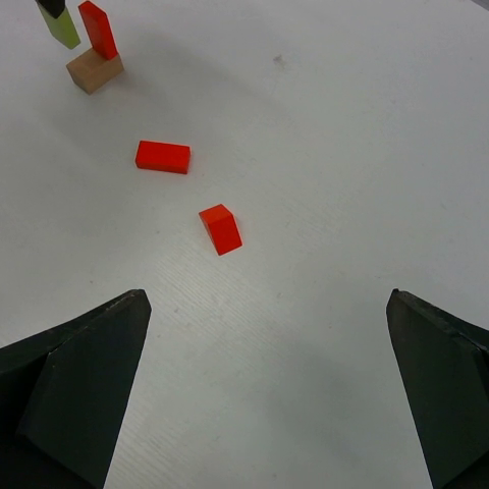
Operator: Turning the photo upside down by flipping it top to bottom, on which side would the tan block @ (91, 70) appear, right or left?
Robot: Left
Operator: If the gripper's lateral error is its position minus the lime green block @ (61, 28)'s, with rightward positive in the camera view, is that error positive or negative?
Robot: Positive
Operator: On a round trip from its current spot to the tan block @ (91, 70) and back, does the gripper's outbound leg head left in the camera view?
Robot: Yes
